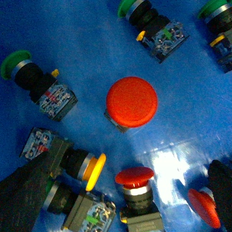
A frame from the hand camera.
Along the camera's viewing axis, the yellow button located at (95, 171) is 0.169 m out.
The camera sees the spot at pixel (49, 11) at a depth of 0.230 m.
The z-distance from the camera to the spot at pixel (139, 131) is 0.208 m.
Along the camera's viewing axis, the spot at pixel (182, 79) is 0.219 m out.
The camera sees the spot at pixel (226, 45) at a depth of 0.202 m.
